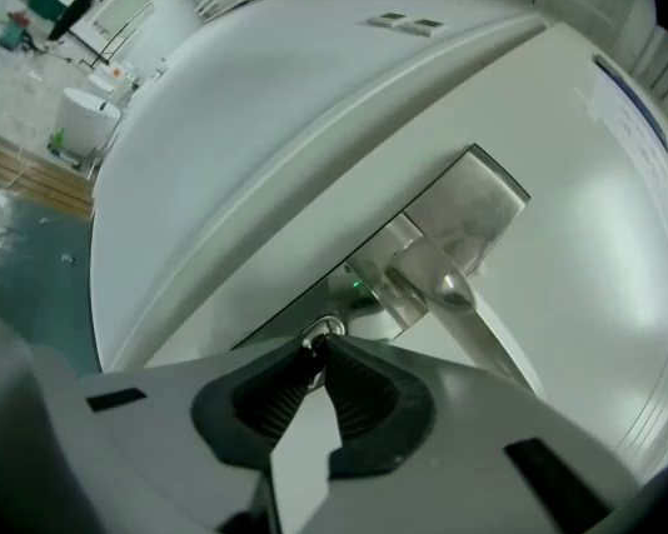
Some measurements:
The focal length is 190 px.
Operator: Taking the small green light seen at (353, 282) as the closer one, how much farther is the spot at (259, 141) (centimeters)? Answer in JSON.
Robot: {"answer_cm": 9.1}
Operator: How much distance lies between the small green light seen at (353, 282) and the spot at (259, 141), point to point (centimeters)? Answer in JSON.
Robot: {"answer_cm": 25.4}
Operator: Estimate the extra distance from the camera to the spot at (209, 203) compared with the spot at (339, 256). Answer in centimeters. Answer in JSON.
Robot: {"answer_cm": 9.4}
Operator: What distance is the spot at (382, 140) from the camera at (centimeters)? Answer in JSON.
Robot: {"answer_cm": 16.9}
Operator: Can you estimate how far the spot at (302, 389) is from the spot at (382, 140) (centimeters)? Answer in JSON.
Robot: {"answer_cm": 22.6}
Operator: Guess how far the spot at (282, 85) is from the lens. Answer in centimeters. Answer in JSON.
Robot: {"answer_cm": 25.3}
Operator: distance camera the spot at (310, 275)
Answer in centimeters. Answer in JSON.
Robot: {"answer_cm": 15.1}
